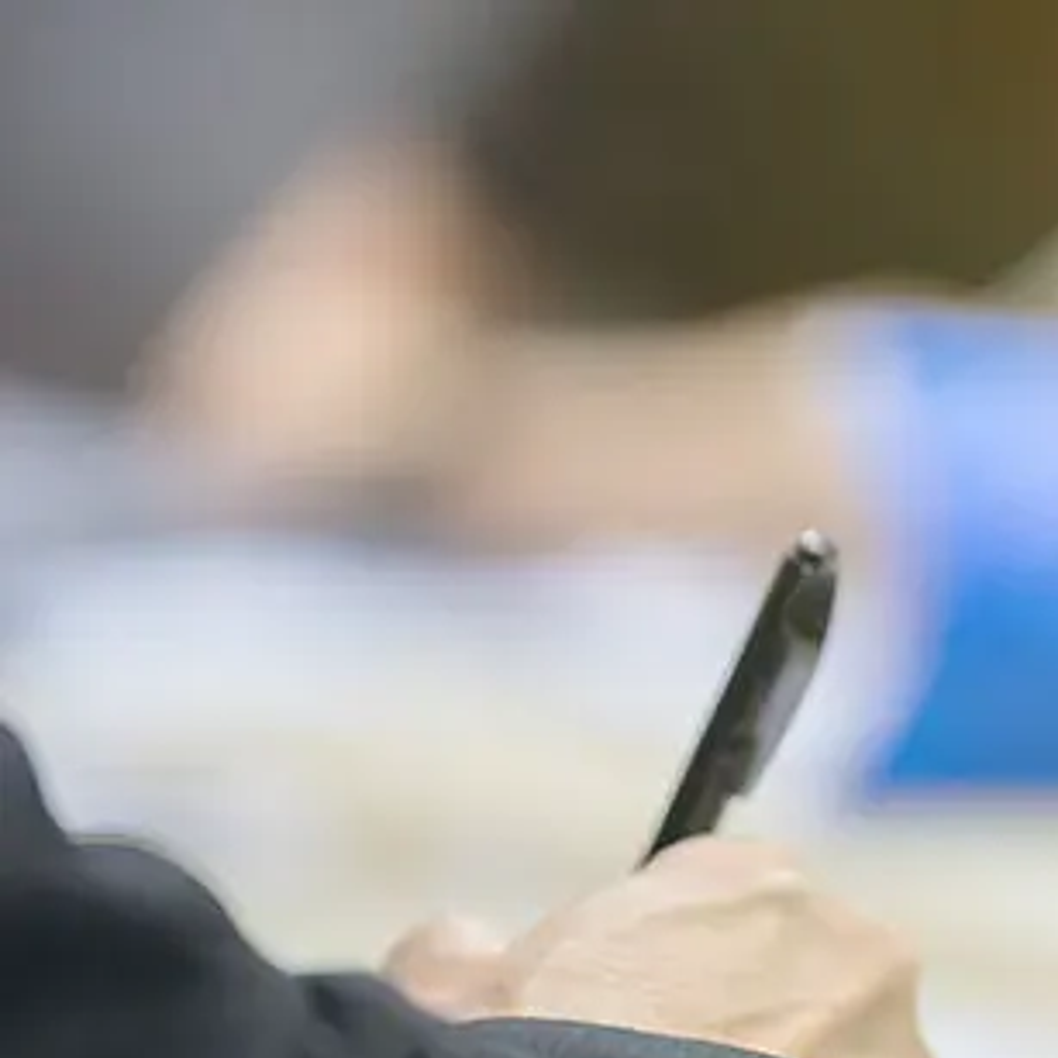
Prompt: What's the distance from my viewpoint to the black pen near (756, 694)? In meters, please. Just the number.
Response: 1.28

